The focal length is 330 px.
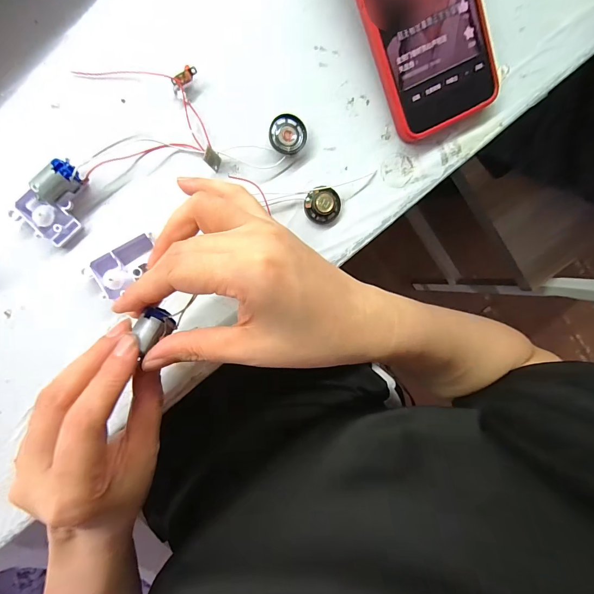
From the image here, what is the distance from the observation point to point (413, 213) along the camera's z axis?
0.847 meters

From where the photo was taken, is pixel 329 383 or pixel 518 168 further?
pixel 518 168

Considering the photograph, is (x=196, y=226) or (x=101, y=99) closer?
(x=196, y=226)

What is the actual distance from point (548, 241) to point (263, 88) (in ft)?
2.025

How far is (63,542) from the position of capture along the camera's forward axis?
184 millimetres

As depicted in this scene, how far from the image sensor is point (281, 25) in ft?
0.792

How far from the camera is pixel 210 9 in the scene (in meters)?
0.233

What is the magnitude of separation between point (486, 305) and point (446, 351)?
972 mm

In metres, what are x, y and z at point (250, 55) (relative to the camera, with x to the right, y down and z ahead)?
(-0.034, -0.166, 0.238)

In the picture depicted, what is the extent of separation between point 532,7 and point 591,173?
1.244ft

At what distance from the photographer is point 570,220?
631mm

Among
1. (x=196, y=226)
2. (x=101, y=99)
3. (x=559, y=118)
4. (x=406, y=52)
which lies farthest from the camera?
(x=559, y=118)

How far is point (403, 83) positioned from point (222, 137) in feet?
0.421

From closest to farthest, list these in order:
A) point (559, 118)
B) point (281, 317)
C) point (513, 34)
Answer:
point (281, 317), point (513, 34), point (559, 118)

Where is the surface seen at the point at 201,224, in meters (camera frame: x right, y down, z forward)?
(-0.052, -0.038, 0.175)

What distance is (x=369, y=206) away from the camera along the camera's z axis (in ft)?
0.846

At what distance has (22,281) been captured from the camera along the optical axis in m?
0.210

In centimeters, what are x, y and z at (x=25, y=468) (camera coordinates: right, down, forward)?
(-12.6, 8.0, 13.7)

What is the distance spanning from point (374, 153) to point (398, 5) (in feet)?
0.289

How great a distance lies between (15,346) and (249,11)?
282 mm

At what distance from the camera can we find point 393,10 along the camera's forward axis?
23.7cm

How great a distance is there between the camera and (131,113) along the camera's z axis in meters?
0.221
